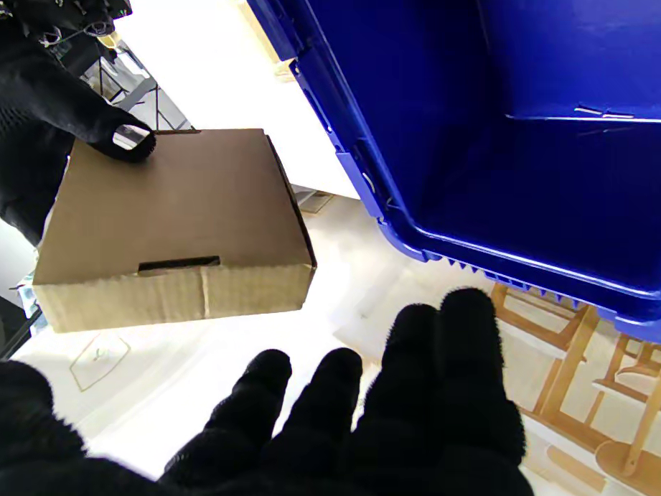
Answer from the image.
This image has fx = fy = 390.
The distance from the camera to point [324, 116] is 257 mm.
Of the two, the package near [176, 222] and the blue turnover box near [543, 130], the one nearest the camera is the package.
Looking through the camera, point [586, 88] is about 305 mm away.
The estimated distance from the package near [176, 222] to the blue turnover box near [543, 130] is 305 mm.
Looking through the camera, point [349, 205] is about 802 mm away.
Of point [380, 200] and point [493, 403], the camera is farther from point [380, 200].
